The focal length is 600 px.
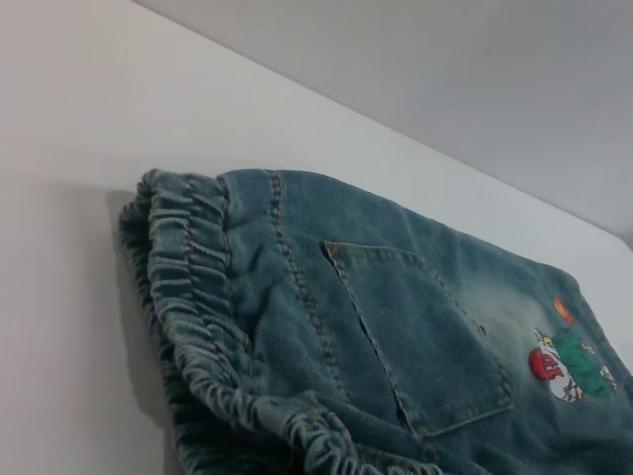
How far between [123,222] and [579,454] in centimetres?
28.3

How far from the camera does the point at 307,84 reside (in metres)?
0.460

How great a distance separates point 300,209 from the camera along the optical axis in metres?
0.343

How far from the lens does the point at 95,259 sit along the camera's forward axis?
251 millimetres

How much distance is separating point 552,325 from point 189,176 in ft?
1.191

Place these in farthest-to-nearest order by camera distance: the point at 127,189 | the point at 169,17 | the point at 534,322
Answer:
1. the point at 534,322
2. the point at 169,17
3. the point at 127,189

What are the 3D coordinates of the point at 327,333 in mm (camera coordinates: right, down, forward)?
(9, 47, 300)

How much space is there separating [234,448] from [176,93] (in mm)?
216

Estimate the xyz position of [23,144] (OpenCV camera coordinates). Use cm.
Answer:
(-12.2, -4.1, 26.0)

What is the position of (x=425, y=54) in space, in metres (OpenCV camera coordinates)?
(0.087, -0.139, 0.453)

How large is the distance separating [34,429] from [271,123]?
260 mm

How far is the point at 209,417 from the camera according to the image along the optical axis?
226 millimetres

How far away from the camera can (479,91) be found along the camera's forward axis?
0.507 m

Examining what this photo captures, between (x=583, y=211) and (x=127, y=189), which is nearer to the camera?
(x=127, y=189)

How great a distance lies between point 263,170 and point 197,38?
5.40 inches

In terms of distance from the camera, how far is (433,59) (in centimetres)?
46.1

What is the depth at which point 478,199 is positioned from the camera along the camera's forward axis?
58.6 cm

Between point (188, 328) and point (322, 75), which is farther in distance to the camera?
point (322, 75)

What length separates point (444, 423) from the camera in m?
0.316

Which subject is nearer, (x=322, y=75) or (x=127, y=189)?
(x=127, y=189)

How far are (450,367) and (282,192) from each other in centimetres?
14.2

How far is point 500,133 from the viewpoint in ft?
1.878

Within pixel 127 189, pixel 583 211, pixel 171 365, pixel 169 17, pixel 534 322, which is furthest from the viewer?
pixel 583 211
